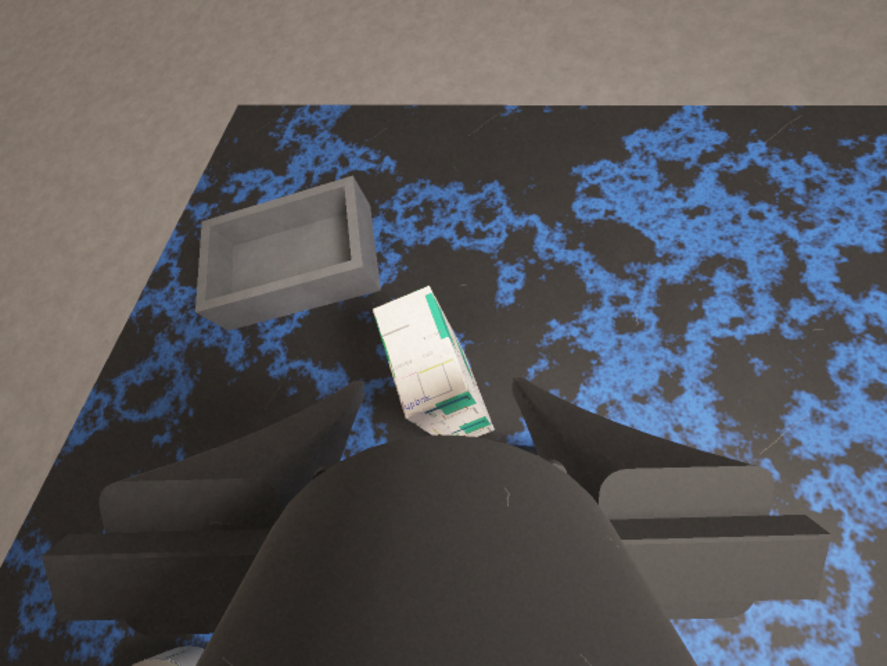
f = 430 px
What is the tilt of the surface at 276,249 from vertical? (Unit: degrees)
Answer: 90°
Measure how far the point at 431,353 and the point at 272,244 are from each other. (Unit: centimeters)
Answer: 24.8 cm
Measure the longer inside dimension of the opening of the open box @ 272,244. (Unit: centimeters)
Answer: 12.3 cm
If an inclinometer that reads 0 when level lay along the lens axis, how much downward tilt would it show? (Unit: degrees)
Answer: 65°
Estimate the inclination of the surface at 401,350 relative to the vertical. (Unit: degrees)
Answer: 90°
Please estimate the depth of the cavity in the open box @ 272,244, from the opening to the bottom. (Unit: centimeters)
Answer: 3.0 cm
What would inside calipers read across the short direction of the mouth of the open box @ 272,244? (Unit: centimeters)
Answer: 7.2 cm
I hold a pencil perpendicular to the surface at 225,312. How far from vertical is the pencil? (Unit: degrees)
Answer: 89°
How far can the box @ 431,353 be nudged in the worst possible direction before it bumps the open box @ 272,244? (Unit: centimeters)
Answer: 7.9 cm
